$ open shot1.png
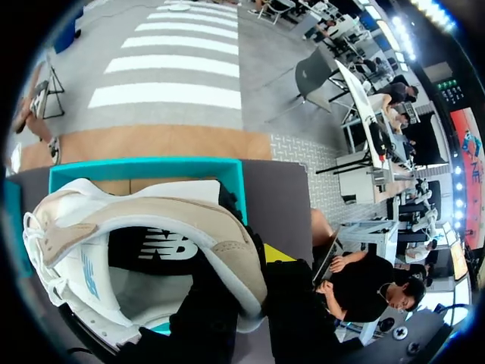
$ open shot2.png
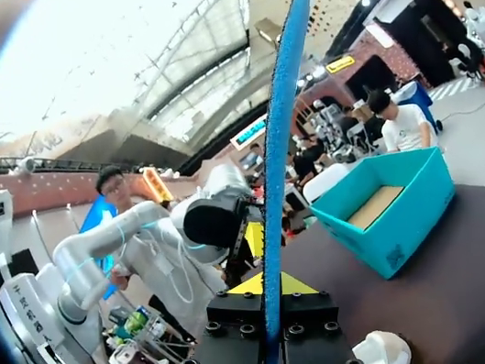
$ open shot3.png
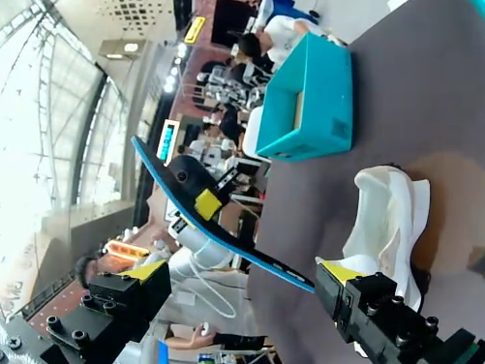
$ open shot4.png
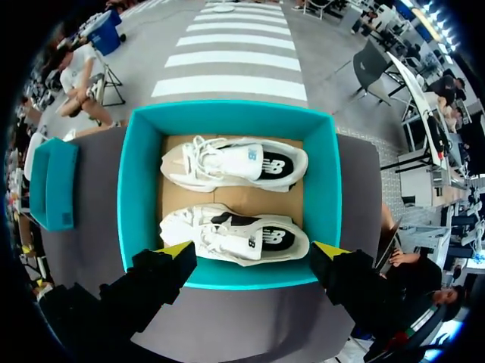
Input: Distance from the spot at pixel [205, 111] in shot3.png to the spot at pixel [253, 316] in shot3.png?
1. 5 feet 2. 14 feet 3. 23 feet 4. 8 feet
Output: 3.
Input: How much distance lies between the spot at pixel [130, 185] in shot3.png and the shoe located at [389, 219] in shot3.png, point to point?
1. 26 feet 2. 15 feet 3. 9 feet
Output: 1.
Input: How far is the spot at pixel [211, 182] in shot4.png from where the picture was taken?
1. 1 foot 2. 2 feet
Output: 1.
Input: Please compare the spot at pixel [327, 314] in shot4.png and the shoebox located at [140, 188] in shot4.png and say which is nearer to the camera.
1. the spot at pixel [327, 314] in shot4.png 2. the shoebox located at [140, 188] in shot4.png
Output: 2.
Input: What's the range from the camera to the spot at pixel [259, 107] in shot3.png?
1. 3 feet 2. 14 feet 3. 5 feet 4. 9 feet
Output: 3.
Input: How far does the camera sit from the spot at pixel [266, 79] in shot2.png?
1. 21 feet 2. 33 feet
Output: 1.
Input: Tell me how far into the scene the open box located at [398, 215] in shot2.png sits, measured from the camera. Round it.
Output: 1 foot
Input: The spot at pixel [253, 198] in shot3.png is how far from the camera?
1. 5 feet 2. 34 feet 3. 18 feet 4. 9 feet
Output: 4.
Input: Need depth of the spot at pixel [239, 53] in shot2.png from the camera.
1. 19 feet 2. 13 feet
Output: 1.
